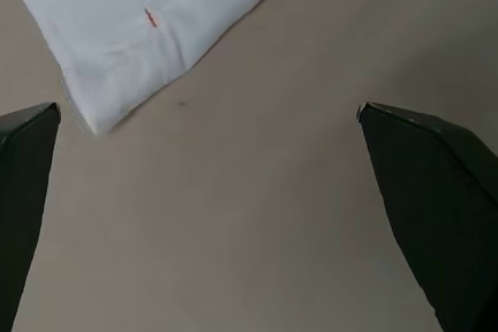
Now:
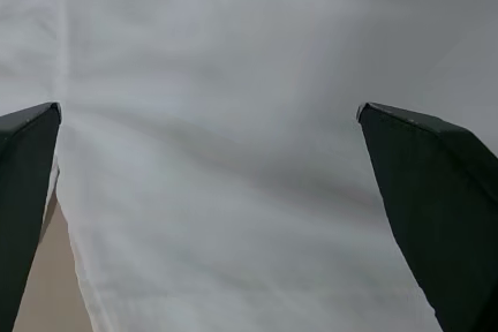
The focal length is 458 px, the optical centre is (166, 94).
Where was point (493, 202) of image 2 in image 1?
on the gripper
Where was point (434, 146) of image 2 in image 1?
on the gripper
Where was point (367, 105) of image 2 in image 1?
on the gripper
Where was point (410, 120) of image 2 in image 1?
on the gripper
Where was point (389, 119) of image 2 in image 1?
on the gripper
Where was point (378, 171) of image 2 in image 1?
on the gripper
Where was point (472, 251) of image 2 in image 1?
on the gripper
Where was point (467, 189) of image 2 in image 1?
on the gripper
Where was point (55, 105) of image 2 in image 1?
on the gripper
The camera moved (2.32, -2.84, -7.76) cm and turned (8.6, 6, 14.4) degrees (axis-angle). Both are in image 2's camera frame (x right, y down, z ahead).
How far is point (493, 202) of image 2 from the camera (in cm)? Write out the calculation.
Match in image 1: it moves with the camera, so can't triangulate
Depth by eye ≈ 6.3 cm
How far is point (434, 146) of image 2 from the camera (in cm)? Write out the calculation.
Match in image 1: it moves with the camera, so can't triangulate
Depth by eye ≈ 7.7 cm
